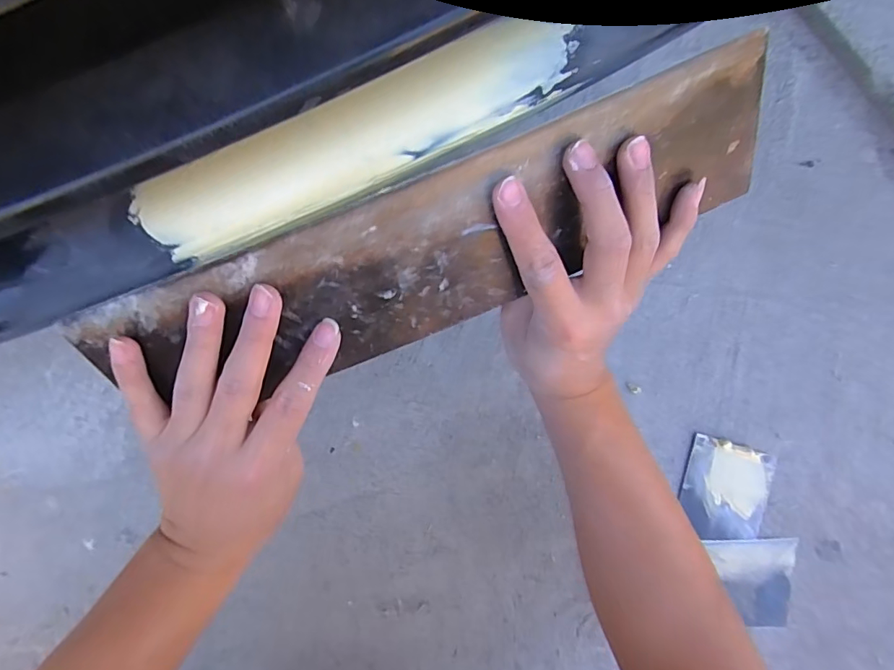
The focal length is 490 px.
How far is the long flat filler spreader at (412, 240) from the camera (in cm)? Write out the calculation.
Opposite edges: (101, 373), (762, 98)
Physical size ≈ 38.0 cm
Size in pixels = √((762 - 101)² + (373 - 98)²) = 716 px
Distance = focal length × physical size / size in pixels = 490 × 38.0 / 716 = 26.0 cm
